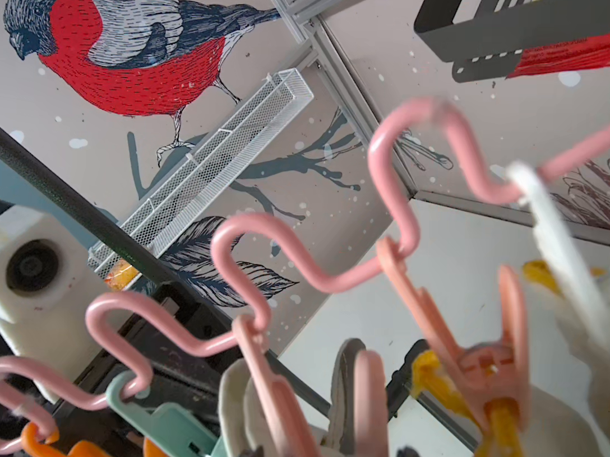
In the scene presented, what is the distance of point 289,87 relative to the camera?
2.165 ft

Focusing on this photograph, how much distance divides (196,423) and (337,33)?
0.67 metres

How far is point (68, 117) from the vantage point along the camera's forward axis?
0.60 meters

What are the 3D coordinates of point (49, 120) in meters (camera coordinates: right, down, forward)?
(-0.377, -0.148, 0.589)

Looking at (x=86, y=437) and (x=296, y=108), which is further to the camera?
(x=296, y=108)

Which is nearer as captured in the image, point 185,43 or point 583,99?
point 583,99

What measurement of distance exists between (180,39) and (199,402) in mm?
616

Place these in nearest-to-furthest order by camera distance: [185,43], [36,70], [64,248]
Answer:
1. [64,248]
2. [36,70]
3. [185,43]

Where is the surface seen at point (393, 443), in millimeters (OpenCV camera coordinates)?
(121, 270, 487)

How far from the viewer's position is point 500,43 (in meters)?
0.27

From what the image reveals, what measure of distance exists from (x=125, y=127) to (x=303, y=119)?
31.4 cm

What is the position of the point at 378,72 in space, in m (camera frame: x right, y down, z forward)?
(0.135, -0.259, 0.686)

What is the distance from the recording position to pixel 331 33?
27.52 inches

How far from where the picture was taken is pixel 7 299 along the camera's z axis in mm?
140

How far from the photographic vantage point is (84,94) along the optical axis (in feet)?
1.97

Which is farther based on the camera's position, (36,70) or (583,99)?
(36,70)

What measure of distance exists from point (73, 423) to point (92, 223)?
172 millimetres

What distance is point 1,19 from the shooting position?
545mm

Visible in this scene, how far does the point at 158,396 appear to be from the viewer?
15.9cm

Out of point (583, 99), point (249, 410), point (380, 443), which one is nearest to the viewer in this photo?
point (380, 443)

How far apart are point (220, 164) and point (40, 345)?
0.51 meters

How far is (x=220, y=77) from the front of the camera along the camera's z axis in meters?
0.67
